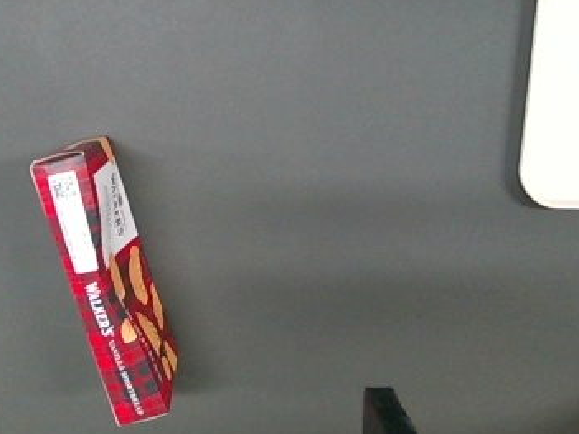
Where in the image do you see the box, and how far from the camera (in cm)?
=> [108, 281], 48 centimetres
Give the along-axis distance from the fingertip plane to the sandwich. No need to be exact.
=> sandwich not visible
